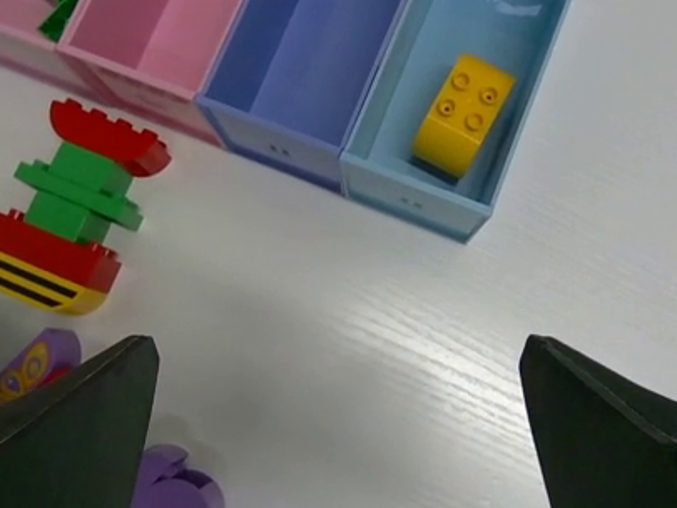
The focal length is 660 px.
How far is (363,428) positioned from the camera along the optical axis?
0.35 m

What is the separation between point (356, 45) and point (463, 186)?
10.5cm

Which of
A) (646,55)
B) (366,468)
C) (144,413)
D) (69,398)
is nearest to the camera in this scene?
(69,398)

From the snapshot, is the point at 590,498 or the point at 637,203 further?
the point at 637,203

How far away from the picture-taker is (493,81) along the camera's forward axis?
337 mm

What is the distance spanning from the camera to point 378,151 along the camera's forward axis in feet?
1.23

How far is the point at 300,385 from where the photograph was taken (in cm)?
35.8

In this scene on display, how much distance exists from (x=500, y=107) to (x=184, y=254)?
0.641 feet

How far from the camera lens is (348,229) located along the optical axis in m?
0.37

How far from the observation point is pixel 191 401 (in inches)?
14.15

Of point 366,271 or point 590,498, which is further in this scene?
point 366,271

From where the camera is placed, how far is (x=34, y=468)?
0.09 m

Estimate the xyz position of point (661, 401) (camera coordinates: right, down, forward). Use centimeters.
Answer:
(4.9, 2.3, 9.9)

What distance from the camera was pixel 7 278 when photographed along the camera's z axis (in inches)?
13.54

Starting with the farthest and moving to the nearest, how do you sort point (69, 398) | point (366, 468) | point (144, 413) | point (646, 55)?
point (646, 55), point (366, 468), point (144, 413), point (69, 398)

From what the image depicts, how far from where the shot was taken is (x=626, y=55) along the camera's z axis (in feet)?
1.25

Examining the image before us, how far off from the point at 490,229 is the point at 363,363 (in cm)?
10.3

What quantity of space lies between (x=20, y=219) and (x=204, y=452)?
0.16 m

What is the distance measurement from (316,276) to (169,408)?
0.11m

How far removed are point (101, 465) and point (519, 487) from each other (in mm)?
280

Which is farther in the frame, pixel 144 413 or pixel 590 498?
pixel 144 413

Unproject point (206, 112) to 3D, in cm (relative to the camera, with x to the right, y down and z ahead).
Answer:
(-6.4, -6.8, 31.9)

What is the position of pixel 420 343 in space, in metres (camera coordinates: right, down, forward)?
(0.045, 0.049, 0.359)
